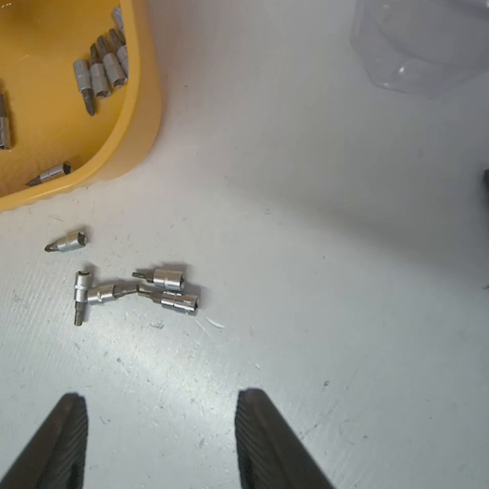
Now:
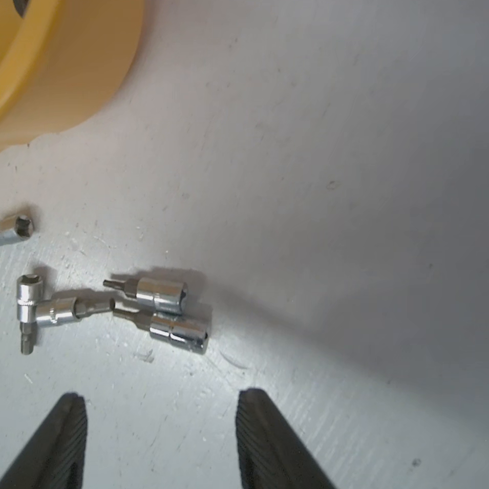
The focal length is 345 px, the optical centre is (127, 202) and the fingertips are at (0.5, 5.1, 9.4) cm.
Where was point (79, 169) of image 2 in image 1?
[118, 203]
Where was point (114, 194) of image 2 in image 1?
[140, 218]
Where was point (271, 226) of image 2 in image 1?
[234, 235]
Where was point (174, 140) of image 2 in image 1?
[177, 185]
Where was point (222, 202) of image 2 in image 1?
[205, 221]
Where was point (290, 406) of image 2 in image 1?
[249, 353]
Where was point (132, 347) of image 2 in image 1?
[149, 317]
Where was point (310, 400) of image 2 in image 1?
[261, 347]
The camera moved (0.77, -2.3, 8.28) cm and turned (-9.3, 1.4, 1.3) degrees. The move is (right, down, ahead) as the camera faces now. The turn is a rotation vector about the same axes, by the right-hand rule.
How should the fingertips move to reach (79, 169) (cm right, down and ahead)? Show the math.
Same point in image 1: (118, 203)
Lens distortion: small
Corrected for the turn = (118, 203) rotated by (9.3, -1.4, -1.3) degrees = (109, 147)
Parallax in x = 109 - 79 = 30 px
Pixels from centre = 109 - 127 = -18 px
Depth = (focal length · move right - pixels from centre · move ahead) / parallax = (345 · 0.77 - (-18) · 8.28) / 30 = (265.65 - (-149.04)) / 30 = 414.69 / 30 = 13.8 cm
Right of the camera = (x - centre x) · depth / focal length = (79 - 127) · 13.8 / 345 = -1.9 cm
Down from the camera = (y - centre y) · depth / focal length = (169 - 202) · 13.8 / 345 = -1.3 cm
From the fingertips = (right, down, depth) - fingertips = (-1.9, -1.3, 13.8) - (0.5, 5.1, 9.4) = (-2.4, -6.4, 4.4) cm
If I closed now, would that point be between the fingertips? no
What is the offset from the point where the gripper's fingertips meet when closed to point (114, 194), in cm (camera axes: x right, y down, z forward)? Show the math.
Same point in image 1: (140, 218)
Lens distortion: small
Corrected for the turn = (140, 218) rotated by (9.3, -1.4, -1.3) degrees = (131, 162)
Parallax in y = 162 - 194 = -32 px
Pixels from centre = 162 - 202 = -40 px
Depth = (focal length · move down - pixels from centre · move ahead) / parallax = (345 · (-2.3) - (-40) · 8.28) / (-32) = (-793.5 - (-331.2)) / (-32) = -462.3 / (-32) = 14.4 cm
Right of the camera = (x - centre x) · depth / focal length = (114 - 127) · 14.4 / 345 = -0.5 cm
Down from the camera = (y - centre y) · depth / focal length = (194 - 202) · 14.4 / 345 = -0.3 cm
From the fingertips = (right, down, depth) - fingertips = (-0.5, -0.3, 14.4) - (0.5, 5.1, 9.4) = (-1.0, -5.4, 5.0) cm
If I closed now, would that point be between the fingertips? no
